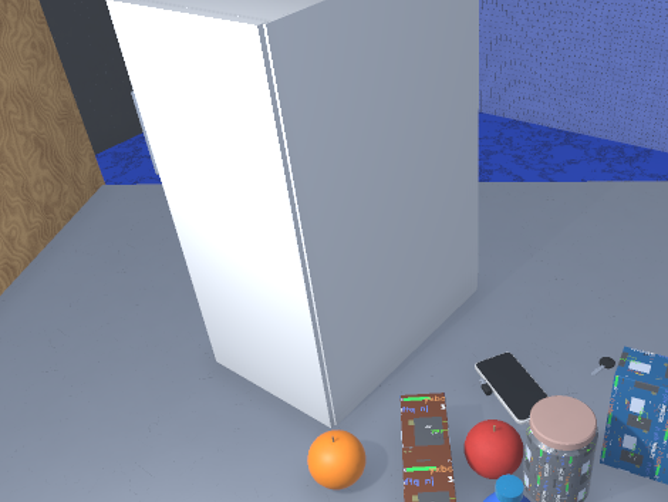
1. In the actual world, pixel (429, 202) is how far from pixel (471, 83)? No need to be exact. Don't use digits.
nineteen centimetres
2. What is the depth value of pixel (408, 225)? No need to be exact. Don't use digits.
one hundred four centimetres
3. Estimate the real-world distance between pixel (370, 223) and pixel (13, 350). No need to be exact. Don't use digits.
seventy-seven centimetres
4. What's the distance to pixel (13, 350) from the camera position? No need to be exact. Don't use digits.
one hundred thirty-one centimetres
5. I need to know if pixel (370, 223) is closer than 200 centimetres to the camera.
yes
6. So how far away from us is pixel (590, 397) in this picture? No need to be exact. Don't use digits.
one hundred four centimetres
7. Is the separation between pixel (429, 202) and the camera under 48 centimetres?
no
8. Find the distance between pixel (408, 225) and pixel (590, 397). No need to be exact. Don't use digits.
thirty-nine centimetres
